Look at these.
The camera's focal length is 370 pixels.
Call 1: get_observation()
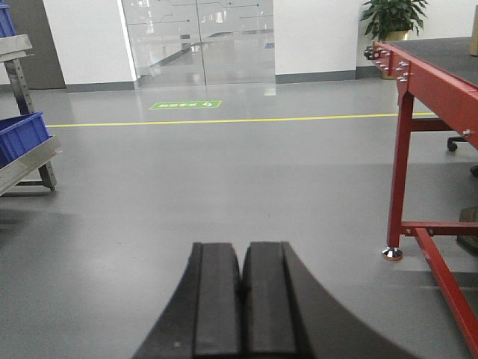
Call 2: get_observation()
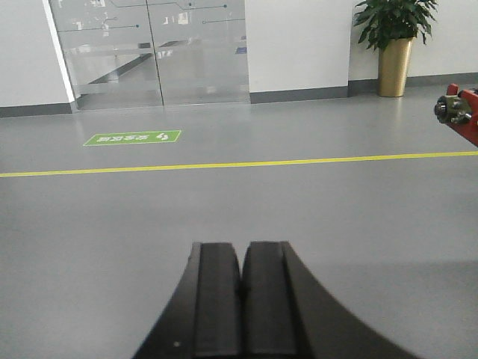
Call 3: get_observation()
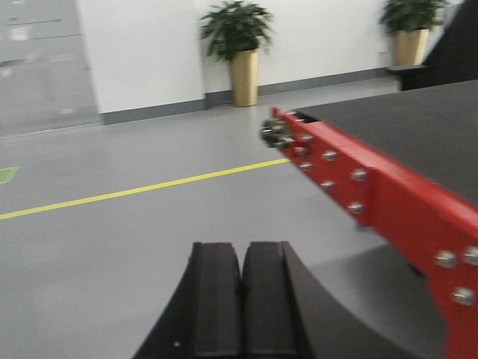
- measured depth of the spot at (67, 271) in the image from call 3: 5 feet
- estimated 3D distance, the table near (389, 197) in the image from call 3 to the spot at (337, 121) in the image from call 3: 1 foot
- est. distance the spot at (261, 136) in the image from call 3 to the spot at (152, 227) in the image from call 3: 4 feet
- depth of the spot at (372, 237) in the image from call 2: 5 feet
